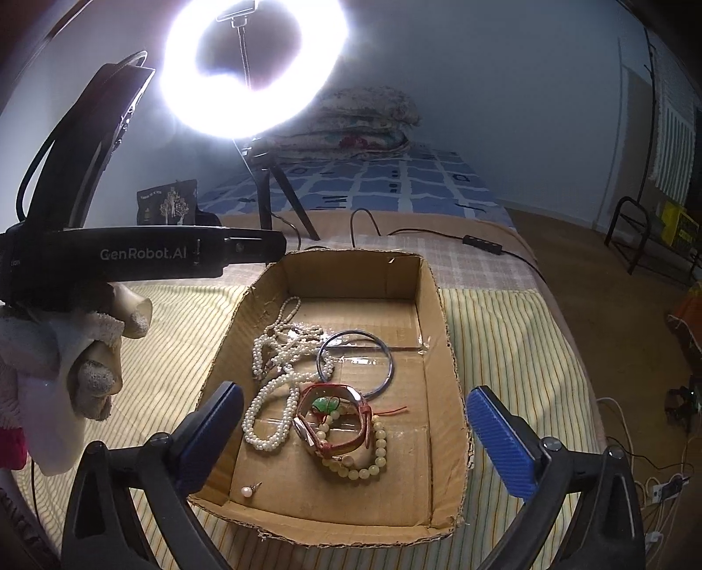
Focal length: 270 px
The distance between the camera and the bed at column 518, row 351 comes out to 24 centimetres.
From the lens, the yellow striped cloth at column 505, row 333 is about 26 centimetres away.
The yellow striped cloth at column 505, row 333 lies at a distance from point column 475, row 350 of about 5 centimetres.
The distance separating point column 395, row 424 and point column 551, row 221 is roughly 182 centimetres.
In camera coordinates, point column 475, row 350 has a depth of 25 centimetres.
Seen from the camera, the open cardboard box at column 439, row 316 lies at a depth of 22 centimetres.
